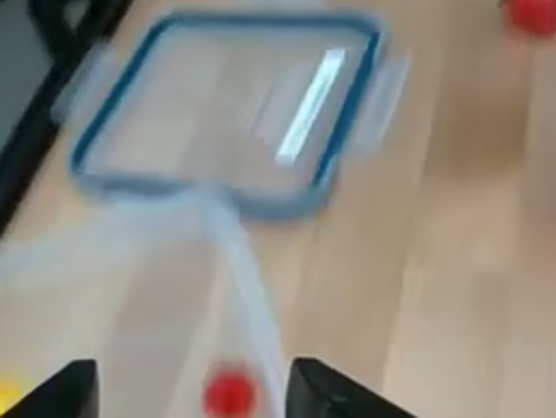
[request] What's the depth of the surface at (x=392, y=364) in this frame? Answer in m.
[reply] 0.33 m.
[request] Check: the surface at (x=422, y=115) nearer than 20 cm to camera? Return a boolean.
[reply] False
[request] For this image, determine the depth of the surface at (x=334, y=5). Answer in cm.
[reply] 51 cm.
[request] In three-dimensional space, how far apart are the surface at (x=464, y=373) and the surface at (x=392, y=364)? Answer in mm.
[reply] 30 mm.
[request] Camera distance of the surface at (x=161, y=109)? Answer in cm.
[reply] 46 cm.
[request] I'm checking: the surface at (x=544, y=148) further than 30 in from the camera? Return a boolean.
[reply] False
